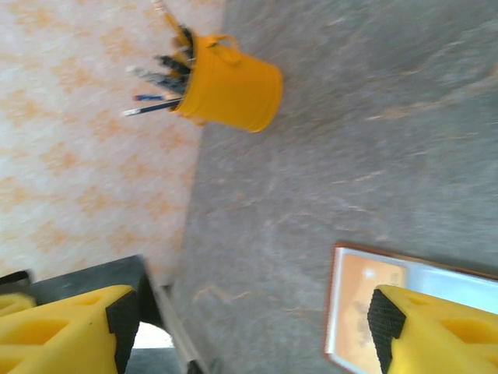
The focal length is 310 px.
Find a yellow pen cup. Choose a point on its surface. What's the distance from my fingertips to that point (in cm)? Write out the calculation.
Where the fingertips would meet: at (253, 299), depth ≈ 9.3 cm
Yellow pen cup: at (230, 82), depth ≈ 33.8 cm
Ahead = object depth - fingertip depth = 33.8 - 9.3 = 24.5 cm
Right of the fingertips ≈ -2.4 cm
Down from the fingertips ≈ -14.9 cm
Distance = √(ahead² + right² + down²) = √(24.5² + (-2.4)² + (-14.9)²) = 28.8 cm
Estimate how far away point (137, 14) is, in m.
0.507
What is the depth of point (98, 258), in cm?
55.8
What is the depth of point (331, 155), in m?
0.299
